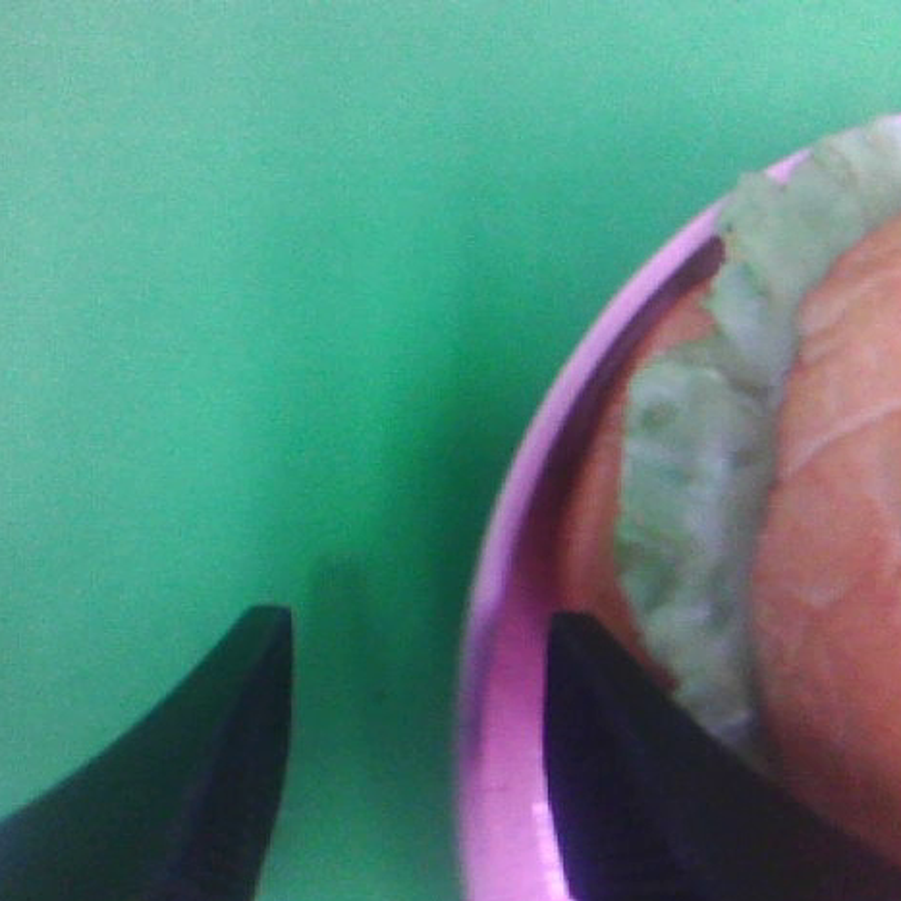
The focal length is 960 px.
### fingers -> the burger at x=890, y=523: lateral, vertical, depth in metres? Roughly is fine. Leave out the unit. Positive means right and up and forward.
[0.04, 0.03, -0.02]

